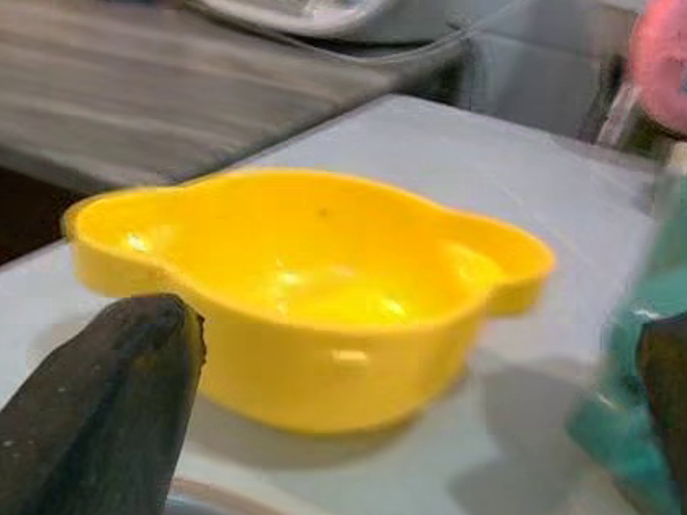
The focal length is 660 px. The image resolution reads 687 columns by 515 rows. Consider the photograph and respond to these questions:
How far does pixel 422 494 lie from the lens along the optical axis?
0.623ft

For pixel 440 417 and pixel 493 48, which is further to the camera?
pixel 493 48

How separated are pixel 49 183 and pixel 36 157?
0.67 inches

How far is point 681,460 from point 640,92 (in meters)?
0.467

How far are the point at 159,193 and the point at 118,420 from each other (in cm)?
16.2

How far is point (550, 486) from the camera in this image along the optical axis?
0.658 feet

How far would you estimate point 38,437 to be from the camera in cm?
6.2

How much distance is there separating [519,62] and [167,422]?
36.22 inches

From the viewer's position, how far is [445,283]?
0.246 meters

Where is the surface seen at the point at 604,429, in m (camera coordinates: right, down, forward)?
(0.069, 0.045, 0.171)

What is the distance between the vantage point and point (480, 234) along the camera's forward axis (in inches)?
9.52

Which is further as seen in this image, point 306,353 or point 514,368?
point 514,368

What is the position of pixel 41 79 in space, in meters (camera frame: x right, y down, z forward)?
(-0.215, -0.126, 0.488)

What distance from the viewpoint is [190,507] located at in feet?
0.454

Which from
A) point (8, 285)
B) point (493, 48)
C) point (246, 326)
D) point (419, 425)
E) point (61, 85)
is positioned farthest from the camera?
point (493, 48)

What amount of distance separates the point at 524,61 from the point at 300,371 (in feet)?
2.755

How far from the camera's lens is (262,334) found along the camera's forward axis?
170 millimetres

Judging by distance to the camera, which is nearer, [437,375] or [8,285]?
[437,375]

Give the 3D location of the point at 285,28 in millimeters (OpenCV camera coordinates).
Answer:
(-60, -240, 715)

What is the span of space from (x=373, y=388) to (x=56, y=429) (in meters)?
0.122

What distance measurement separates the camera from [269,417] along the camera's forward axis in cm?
18.6

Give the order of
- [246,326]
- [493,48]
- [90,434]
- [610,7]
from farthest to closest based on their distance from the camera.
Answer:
1. [493,48]
2. [610,7]
3. [246,326]
4. [90,434]

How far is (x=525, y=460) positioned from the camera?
8.26 inches
